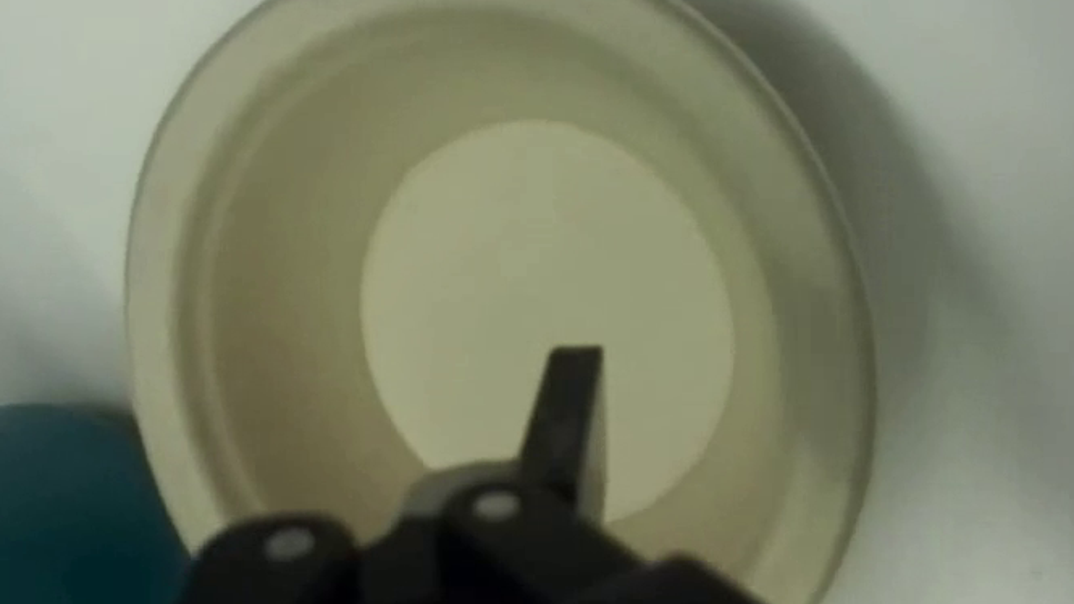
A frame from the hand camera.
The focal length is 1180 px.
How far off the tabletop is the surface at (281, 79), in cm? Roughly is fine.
approximately 3 centimeters
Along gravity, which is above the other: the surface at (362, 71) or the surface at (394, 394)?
the surface at (362, 71)
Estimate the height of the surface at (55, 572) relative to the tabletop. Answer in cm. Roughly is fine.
approximately 5 centimeters
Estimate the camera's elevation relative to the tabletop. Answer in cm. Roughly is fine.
approximately 23 centimeters
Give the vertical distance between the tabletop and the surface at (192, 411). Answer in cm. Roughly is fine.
approximately 3 centimeters
